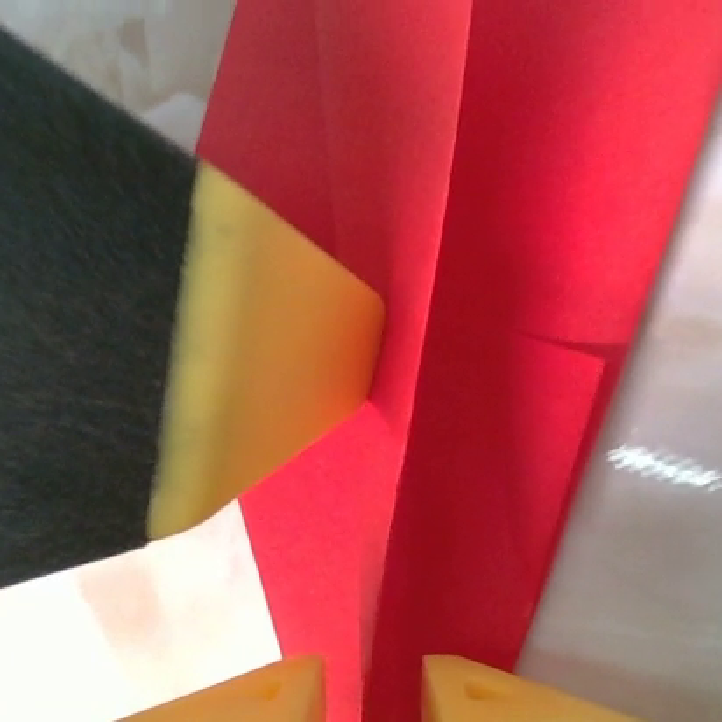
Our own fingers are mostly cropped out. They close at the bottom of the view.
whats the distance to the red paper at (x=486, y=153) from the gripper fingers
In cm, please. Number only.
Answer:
7.6
